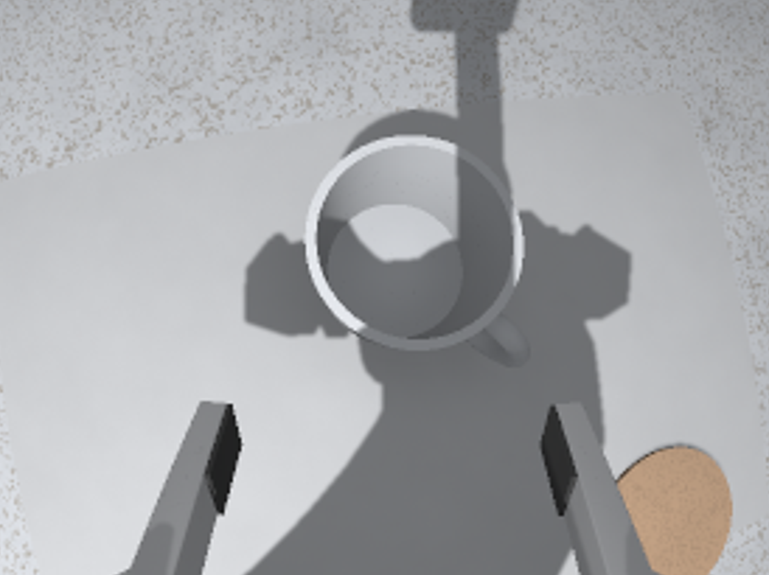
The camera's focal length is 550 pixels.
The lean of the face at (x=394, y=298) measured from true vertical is 90°.
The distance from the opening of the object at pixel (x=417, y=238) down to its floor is 6.6 cm.
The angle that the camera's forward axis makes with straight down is 10°.
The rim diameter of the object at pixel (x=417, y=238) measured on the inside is 7.6 cm.
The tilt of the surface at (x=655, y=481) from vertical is 90°.
